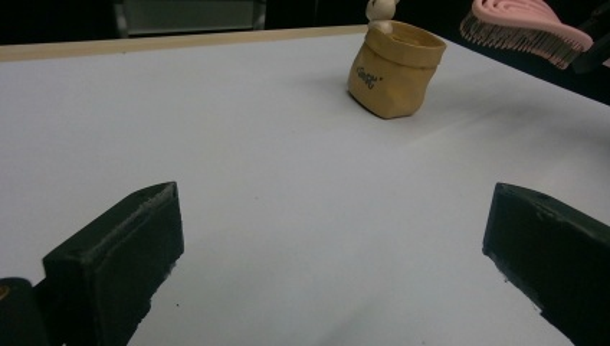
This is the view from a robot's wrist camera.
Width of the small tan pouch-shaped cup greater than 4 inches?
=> No.
